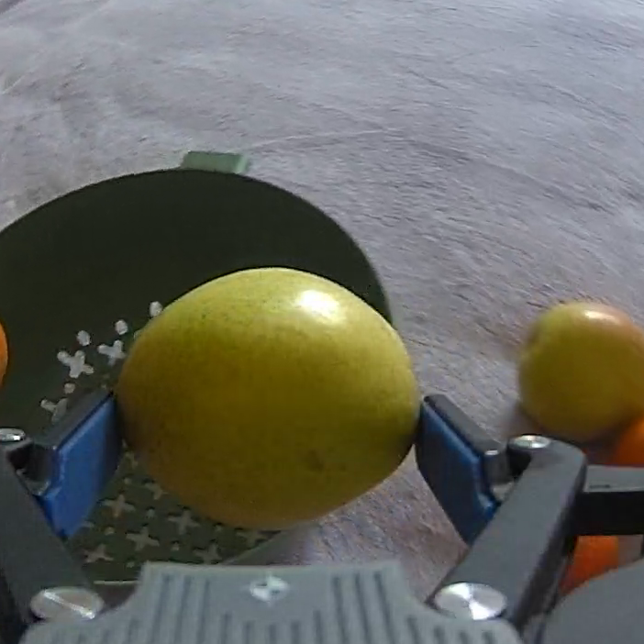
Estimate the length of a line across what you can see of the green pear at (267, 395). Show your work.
Real span ~ 5.0 cm
Edge pixels: (206, 283), (330, 512)
Span in the image = sqrt((330 - 206)**2 + (512 - 283)**2) = 260 px
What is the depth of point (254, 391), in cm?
11.7
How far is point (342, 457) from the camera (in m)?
0.12
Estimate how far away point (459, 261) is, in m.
0.37
